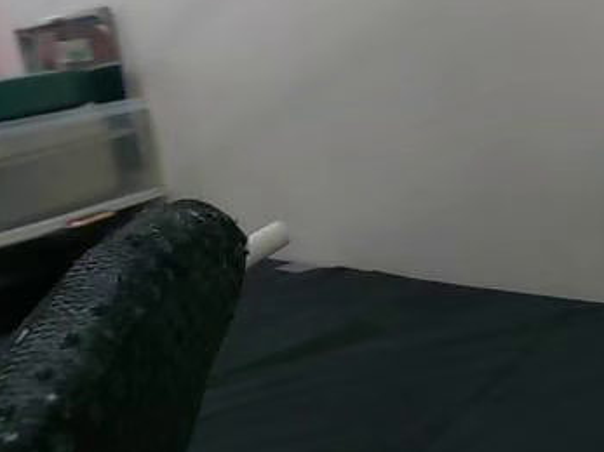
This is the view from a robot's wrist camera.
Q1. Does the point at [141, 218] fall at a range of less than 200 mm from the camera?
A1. Yes.

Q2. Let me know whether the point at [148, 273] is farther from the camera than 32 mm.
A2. Yes.

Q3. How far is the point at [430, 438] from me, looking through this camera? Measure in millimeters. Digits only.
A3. 480

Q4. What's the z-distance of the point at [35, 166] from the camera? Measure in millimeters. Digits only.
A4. 977

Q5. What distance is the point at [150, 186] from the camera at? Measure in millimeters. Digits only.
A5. 1098

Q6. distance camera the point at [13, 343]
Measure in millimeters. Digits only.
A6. 73

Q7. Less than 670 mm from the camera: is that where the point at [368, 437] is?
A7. Yes.

